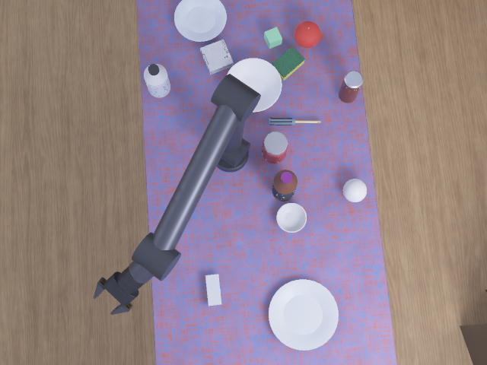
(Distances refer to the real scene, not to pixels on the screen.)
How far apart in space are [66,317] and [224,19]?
4.176 feet

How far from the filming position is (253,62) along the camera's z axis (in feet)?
6.87

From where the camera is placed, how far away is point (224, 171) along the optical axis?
80.56 inches

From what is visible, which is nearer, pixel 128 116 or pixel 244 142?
pixel 244 142

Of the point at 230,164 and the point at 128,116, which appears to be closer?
the point at 230,164

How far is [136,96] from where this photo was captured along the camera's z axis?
2.85 m

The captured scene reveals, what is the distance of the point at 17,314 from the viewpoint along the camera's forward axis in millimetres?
2657

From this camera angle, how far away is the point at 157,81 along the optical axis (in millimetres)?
1995

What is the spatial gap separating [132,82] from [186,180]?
1.30 metres

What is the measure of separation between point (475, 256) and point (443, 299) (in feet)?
0.69

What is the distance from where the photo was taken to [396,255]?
2.71 m

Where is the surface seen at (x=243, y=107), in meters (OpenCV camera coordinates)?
(0.001, -0.172, 1.631)

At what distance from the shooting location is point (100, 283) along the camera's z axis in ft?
5.78

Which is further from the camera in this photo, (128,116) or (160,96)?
(128,116)

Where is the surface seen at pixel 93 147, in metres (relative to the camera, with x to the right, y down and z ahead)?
(-0.589, -0.139, 2.800)

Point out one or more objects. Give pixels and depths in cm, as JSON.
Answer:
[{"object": "block", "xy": [272, 37], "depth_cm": 210.0}, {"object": "bowl", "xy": [259, 80], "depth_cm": 210.9}]

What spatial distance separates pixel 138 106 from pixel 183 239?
982mm

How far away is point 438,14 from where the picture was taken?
2925mm
